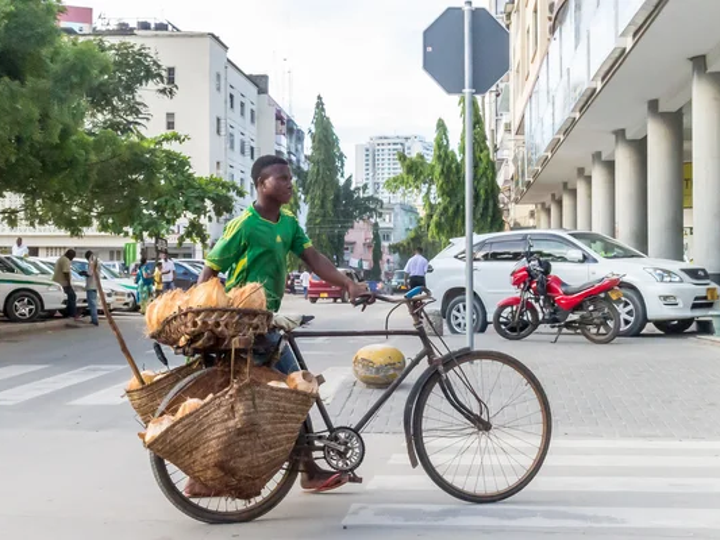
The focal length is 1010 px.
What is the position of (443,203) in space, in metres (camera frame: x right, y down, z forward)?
(3.49, -2.79, 42.10)

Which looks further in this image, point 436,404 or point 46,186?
point 46,186

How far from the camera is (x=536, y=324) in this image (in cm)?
1567

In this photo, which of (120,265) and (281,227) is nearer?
(281,227)

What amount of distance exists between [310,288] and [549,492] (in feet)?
122

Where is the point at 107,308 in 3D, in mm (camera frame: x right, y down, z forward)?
(-1232, 188, 4923)

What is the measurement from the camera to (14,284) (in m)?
23.0

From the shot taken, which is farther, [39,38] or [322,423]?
[39,38]

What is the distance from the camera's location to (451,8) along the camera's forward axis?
799cm

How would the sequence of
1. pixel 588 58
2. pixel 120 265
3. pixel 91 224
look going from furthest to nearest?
pixel 120 265, pixel 91 224, pixel 588 58

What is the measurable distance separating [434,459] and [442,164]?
37.3m

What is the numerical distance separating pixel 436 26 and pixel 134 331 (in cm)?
1446

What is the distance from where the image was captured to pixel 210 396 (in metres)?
4.60

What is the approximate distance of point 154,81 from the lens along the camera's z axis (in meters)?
42.6

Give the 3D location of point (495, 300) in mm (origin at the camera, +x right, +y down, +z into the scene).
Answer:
(2349, 529, 17567)

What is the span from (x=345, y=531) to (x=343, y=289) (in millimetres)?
1236

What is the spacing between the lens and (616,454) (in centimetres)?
706

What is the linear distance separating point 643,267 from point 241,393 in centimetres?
1239

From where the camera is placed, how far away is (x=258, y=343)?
4.94 metres

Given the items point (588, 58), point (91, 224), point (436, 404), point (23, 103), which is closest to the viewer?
point (436, 404)

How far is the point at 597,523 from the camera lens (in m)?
5.14

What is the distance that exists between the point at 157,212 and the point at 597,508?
25.0 meters

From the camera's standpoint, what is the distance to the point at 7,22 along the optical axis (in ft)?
51.5
